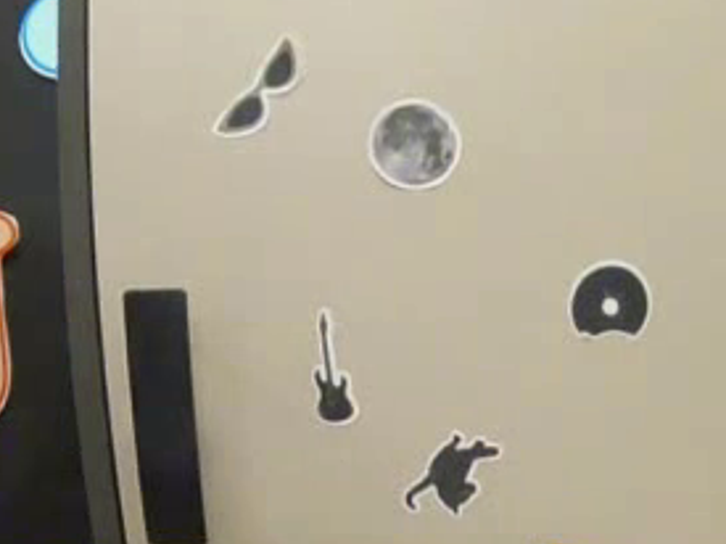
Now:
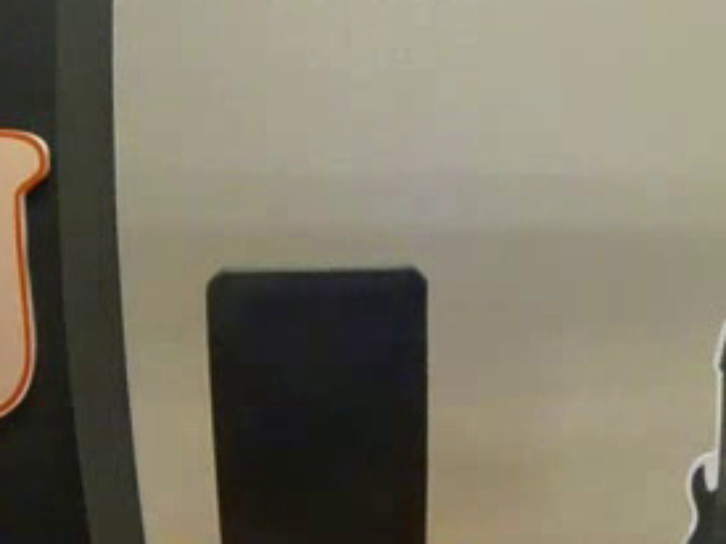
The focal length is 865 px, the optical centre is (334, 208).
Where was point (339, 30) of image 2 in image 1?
[176, 203]
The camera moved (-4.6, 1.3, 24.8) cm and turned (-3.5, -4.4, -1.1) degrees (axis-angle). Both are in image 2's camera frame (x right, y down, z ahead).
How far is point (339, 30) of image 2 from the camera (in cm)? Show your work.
Same point in image 1: (176, 203)
Lens distortion: too large to triangulate
Estimated depth ~ 17.6 cm
